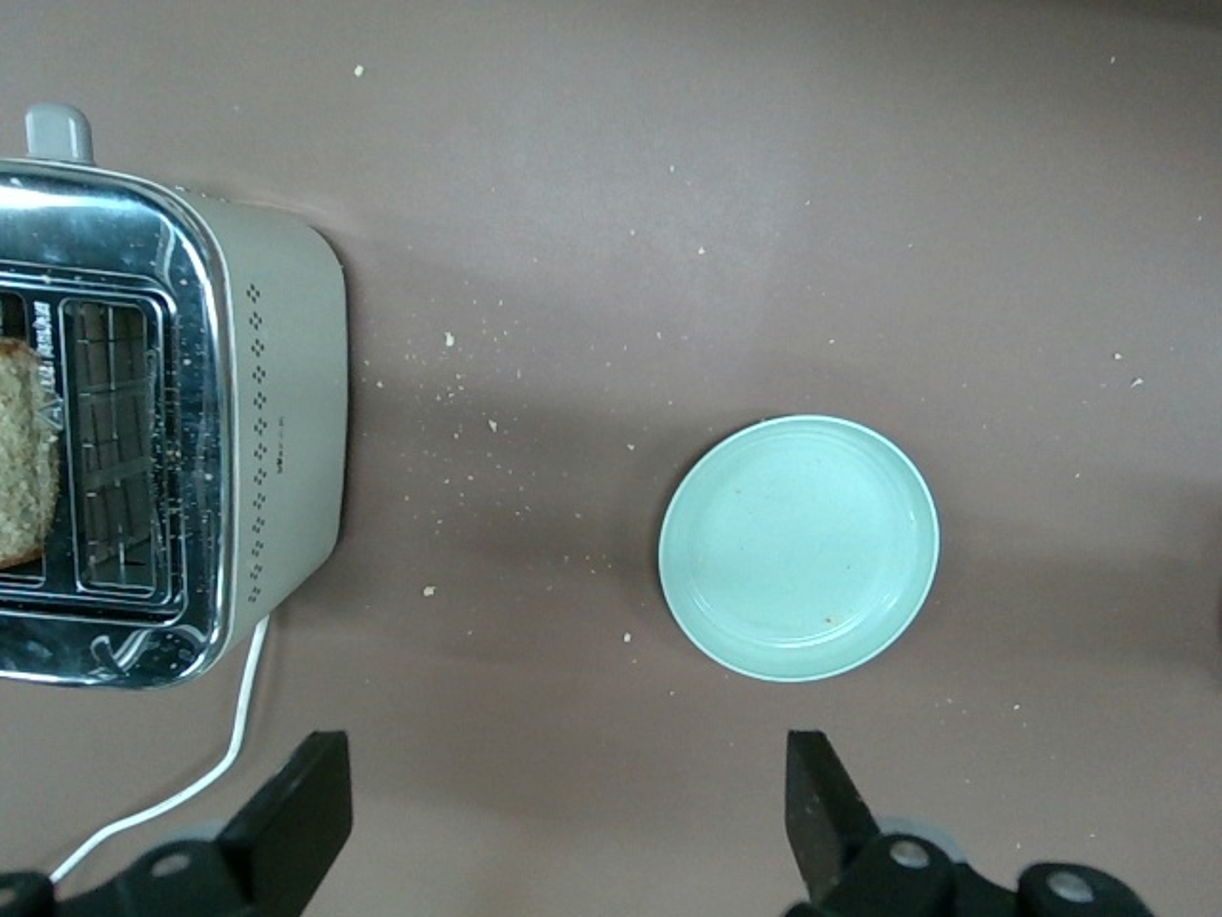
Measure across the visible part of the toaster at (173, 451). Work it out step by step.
True size ≈ 23.5 cm
Edges: (173, 188), (173, 682)
Size in pixels = 682 − 188 = 494 px
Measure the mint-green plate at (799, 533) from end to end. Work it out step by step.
True size ≈ 19.9 cm
Edges: (659, 549), (938, 549)
Size in pixels = 938 − 659 = 279 px
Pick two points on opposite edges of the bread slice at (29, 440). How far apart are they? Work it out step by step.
True size ≈ 10.0 cm
Edges: (29, 348), (29, 560)
Size in pixels = 560 − 348 = 212 px
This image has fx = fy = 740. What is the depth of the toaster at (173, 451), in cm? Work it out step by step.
Depth = focal length × true size ÷ size in pixels = 740 × 23.5 ÷ 494 = 35.2 cm
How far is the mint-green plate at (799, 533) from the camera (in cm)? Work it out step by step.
Depth = focal length × true size ÷ size in pixels = 740 × 19.9 ÷ 279 = 52.8 cm
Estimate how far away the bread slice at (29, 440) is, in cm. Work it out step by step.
Depth = focal length × true size ÷ size in pixels = 740 × 10.0 ÷ 212 = 34.9 cm
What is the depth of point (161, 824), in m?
0.587
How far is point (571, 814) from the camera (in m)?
0.593
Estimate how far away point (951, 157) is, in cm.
48.4
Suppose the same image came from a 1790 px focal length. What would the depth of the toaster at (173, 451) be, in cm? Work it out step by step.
Depth = focal length × true size ÷ size in pixels = 1790 × 23.5 ÷ 494 = 85.2 cm
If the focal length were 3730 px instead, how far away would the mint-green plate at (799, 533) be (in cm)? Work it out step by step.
Depth = focal length × true size ÷ size in pixels = 3730 × 19.9 ÷ 279 = 266.0 cm
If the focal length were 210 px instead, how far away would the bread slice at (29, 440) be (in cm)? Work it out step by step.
Depth = focal length × true size ÷ size in pixels = 210 × 10.0 ÷ 212 = 9.9 cm
